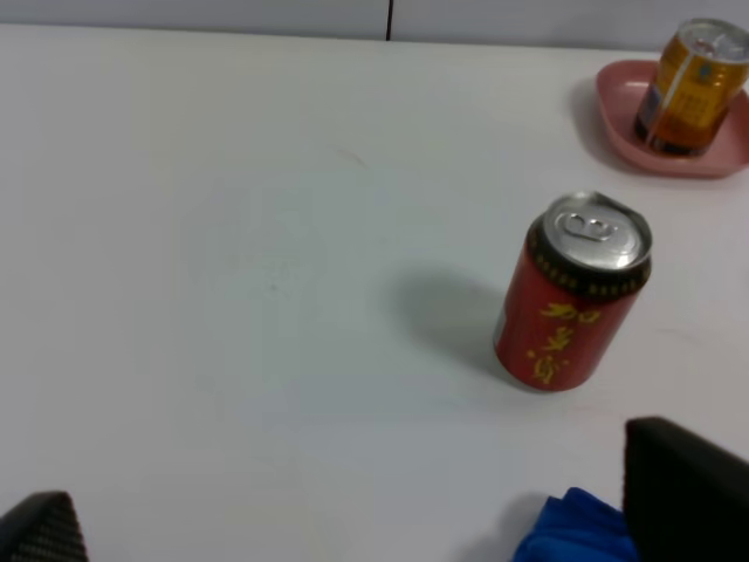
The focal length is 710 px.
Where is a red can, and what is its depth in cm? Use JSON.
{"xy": [574, 299], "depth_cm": 37.4}
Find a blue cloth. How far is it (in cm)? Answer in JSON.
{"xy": [574, 533], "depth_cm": 36.6}
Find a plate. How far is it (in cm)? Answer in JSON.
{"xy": [614, 98], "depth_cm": 66.2}
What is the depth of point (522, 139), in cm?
61.3
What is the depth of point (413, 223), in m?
0.54
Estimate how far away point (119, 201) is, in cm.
53.6
